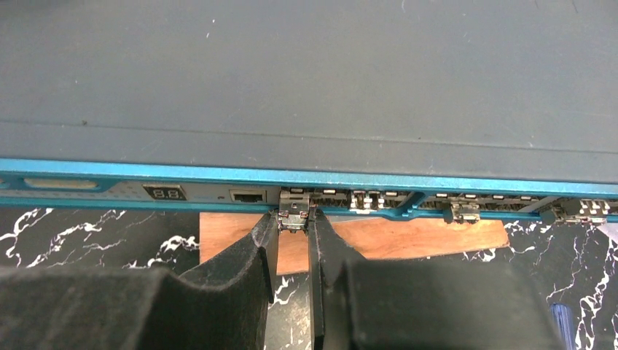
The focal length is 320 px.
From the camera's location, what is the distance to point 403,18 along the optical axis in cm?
17.0

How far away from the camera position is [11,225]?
1.259ft

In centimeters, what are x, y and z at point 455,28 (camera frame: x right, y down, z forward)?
(7.9, -8.2, 17.1)

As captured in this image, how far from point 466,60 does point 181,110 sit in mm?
140

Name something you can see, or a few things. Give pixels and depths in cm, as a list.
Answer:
- small metal plug (293, 215): 13.6 cm
- wider socket (247, 195): 14.1 cm

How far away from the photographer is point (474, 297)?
31 mm

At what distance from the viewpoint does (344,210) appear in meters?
0.154

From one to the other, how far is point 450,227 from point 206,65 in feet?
1.386

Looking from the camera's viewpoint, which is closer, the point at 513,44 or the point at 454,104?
the point at 454,104

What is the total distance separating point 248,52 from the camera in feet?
0.480

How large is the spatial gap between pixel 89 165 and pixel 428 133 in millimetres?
134

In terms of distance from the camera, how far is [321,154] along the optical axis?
4.94 inches

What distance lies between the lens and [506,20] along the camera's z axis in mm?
181

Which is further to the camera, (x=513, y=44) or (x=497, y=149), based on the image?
(x=513, y=44)

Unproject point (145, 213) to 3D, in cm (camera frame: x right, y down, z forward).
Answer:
(-21.6, 4.6, 41.4)

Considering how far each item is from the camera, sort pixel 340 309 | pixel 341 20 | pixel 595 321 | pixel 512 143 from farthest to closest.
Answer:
pixel 595 321 → pixel 341 20 → pixel 512 143 → pixel 340 309

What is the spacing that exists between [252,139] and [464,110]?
97mm

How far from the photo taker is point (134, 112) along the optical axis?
0.125 meters
